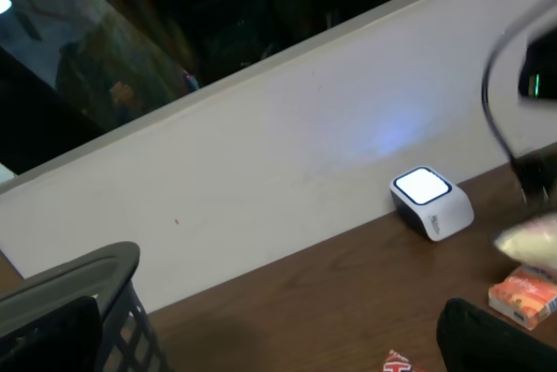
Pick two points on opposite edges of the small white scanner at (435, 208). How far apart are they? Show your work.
Physical size ≈ 13.5 cm
Opposite edges: (401, 174), (458, 231)
Size in pixels = √((458 − 401)² + (231 − 174)²) = 81 px
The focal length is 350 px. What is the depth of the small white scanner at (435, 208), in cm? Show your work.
Distance = focal length × physical size / size in pixels = 350 × 13.5 / 81 = 58.3 cm
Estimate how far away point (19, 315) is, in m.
0.354
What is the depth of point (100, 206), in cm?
66.4
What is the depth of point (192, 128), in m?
0.628
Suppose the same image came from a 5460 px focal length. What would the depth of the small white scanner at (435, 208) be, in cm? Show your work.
Distance = focal length × physical size / size in pixels = 5460 × 13.5 / 81 = 910.0 cm
